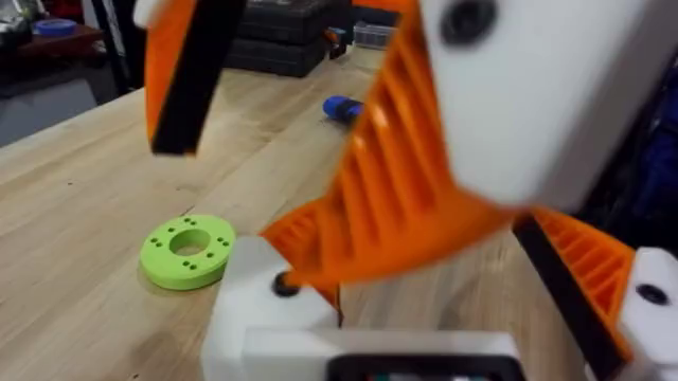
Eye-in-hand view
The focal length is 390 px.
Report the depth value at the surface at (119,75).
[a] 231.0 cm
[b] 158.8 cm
a
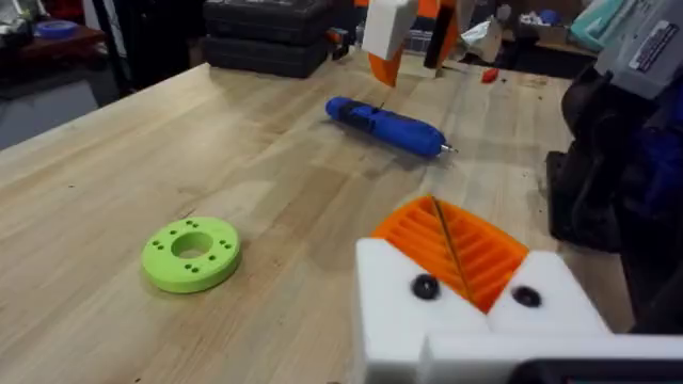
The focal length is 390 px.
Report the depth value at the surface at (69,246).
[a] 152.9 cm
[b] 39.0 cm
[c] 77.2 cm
b
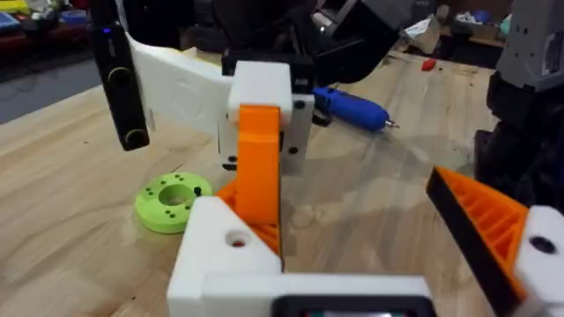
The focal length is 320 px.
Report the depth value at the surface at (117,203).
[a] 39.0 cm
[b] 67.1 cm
a
